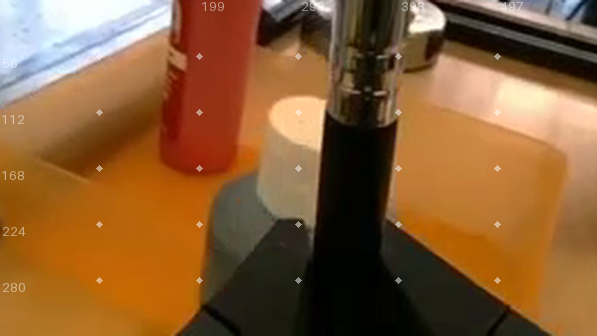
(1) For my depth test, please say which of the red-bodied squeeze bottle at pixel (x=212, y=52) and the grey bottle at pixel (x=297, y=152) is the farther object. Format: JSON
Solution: {"estimate": "red-bodied squeeze bottle"}
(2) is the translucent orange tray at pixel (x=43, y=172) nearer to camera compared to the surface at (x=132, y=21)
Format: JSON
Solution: {"estimate": true}
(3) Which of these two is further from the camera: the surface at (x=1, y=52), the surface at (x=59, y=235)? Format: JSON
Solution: {"estimate": "surface at (x=1, y=52)"}
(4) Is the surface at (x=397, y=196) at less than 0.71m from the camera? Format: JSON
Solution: {"estimate": true}
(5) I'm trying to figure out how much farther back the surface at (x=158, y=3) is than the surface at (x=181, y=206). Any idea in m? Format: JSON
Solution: {"estimate_m": 2.629}
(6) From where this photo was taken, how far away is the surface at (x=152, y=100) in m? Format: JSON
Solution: {"estimate_m": 0.466}
